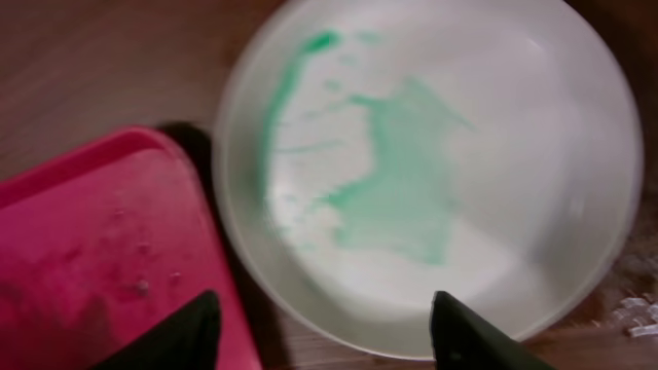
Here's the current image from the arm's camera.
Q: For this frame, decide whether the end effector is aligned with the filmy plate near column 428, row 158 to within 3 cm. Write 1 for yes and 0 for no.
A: 0
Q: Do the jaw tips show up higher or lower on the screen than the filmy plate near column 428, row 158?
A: Lower.
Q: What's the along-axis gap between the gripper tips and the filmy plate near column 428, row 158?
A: 9.6 cm.
